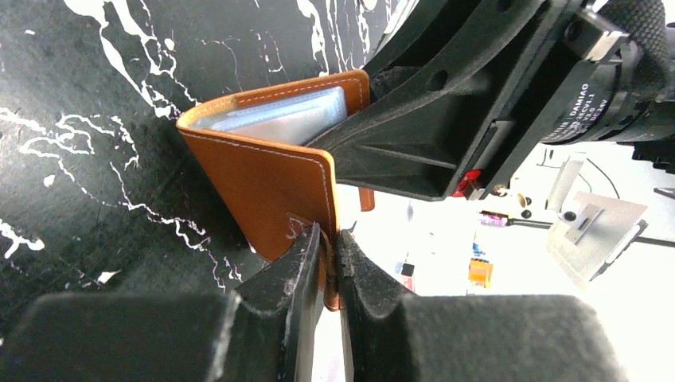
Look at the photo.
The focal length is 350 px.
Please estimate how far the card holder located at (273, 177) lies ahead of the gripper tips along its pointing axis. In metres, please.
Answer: 0.011 metres.
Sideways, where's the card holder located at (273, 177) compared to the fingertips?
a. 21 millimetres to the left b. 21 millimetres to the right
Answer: a. 21 millimetres to the left
